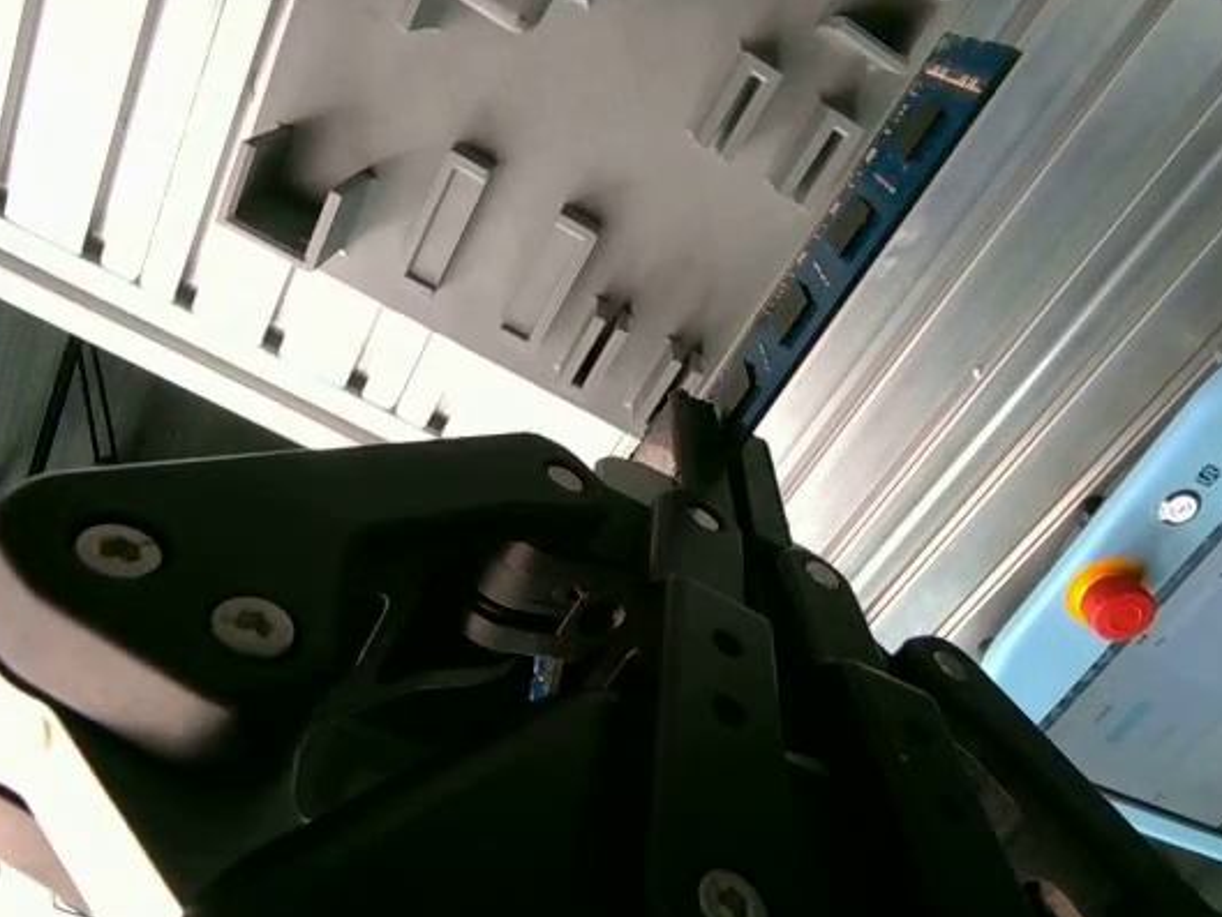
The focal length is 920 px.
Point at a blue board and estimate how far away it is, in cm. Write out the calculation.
Location: (945, 98)
Edges: (723, 417), (984, 41)
Size in pixels = √((984 − 723)² + (417 − 41)²) = 458 px
Actual size ≈ 7.3 cm
Depth = focal length × actual size ÷ size in pixels = 920 × 7.3 ÷ 458 = 14.7 cm
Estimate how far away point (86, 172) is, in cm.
36.7
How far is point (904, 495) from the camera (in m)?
0.44
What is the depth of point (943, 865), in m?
0.08
